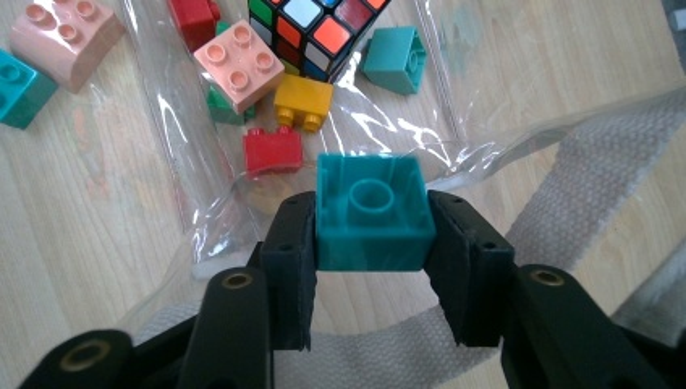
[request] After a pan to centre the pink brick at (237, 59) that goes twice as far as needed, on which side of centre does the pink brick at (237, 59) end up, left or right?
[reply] right
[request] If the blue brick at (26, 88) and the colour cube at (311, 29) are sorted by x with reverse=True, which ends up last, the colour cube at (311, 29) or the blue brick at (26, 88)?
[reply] the blue brick
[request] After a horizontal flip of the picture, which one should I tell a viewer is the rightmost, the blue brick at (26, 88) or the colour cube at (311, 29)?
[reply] the blue brick
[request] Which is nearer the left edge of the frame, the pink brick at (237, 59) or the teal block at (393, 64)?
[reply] the pink brick
